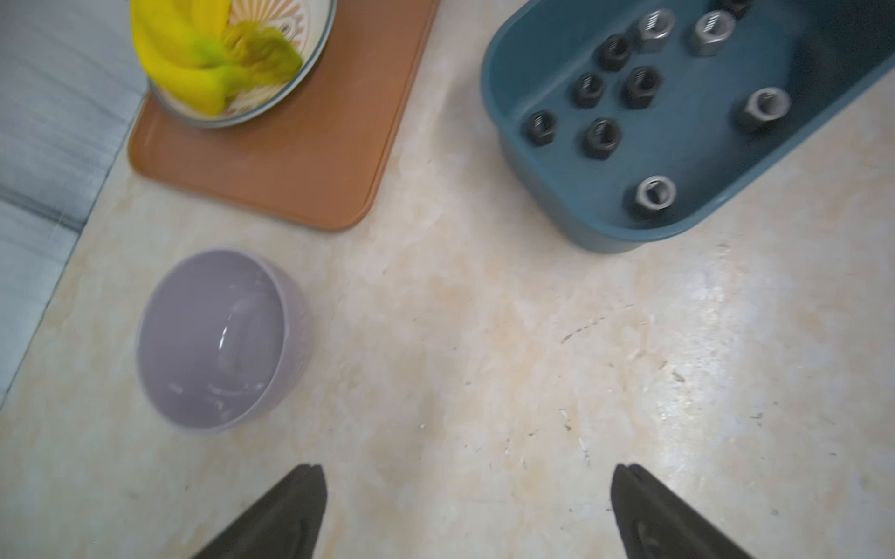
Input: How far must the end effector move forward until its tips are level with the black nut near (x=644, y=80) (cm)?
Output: 21.7cm or so.
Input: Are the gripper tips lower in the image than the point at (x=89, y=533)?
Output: No.
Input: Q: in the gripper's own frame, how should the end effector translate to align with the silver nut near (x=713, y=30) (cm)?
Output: The offset is 19.3cm to the right and 15.0cm up.
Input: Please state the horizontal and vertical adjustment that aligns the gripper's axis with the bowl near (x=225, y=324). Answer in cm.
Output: In the gripper's own frame, pointing the fingers straight at the bowl near (x=225, y=324) calls for a shift of 18.0cm to the left and 4.0cm down.
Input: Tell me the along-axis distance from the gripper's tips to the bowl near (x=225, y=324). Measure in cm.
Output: Around 14.4cm to go.
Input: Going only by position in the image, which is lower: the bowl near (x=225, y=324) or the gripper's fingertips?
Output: In the image, the gripper's fingertips appear lower than the bowl near (x=225, y=324).
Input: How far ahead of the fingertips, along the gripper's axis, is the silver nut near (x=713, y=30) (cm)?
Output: 23.4cm along the approach axis.
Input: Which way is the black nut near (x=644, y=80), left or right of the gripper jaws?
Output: The answer is right.
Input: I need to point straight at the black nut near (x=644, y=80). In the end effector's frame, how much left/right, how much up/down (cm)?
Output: Aligning the claw with the black nut near (x=644, y=80) in the gripper frame takes 14.1cm to the right and 11.7cm up.
